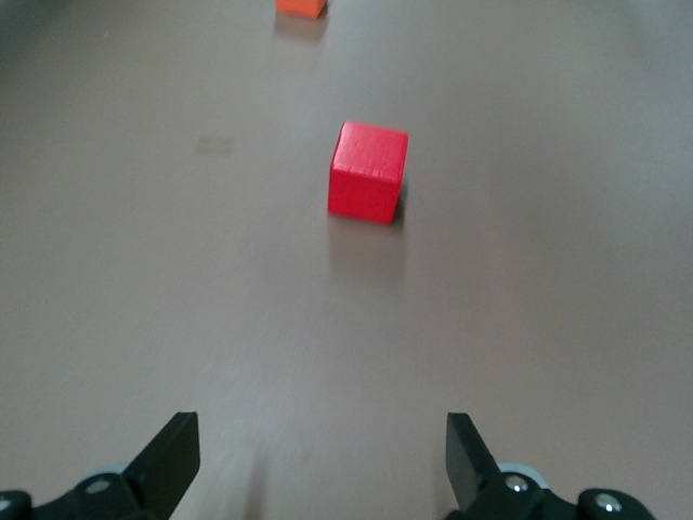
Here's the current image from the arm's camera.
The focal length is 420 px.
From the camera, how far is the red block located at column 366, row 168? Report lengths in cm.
around 28 cm
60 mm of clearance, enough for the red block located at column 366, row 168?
yes
